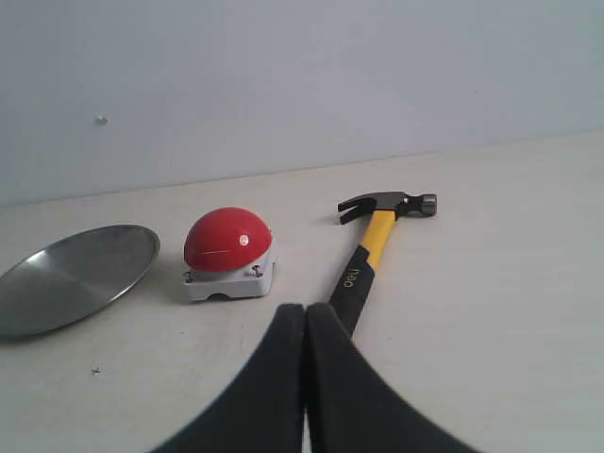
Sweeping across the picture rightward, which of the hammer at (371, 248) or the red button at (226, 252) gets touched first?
The red button

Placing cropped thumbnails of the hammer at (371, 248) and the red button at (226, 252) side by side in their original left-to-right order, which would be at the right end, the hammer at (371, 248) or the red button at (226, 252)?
The hammer

